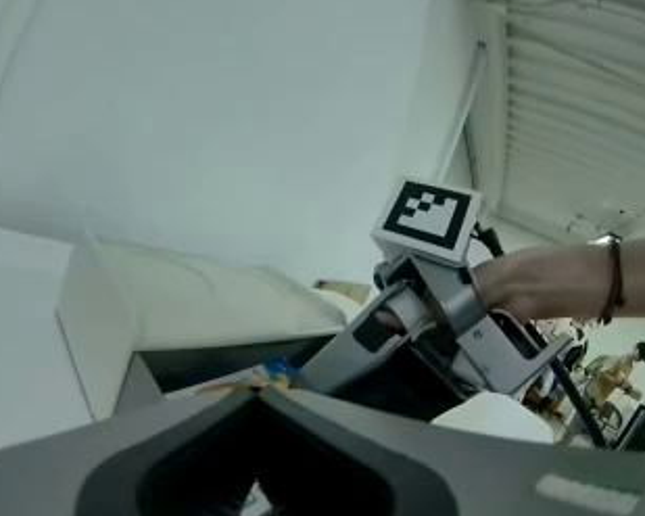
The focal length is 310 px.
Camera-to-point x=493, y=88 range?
92.6 inches
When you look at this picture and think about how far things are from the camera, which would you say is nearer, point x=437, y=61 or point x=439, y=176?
point x=437, y=61
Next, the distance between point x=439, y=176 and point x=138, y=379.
81.8 inches
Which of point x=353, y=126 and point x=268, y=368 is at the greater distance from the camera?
point x=353, y=126
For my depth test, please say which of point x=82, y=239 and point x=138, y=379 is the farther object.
point x=82, y=239
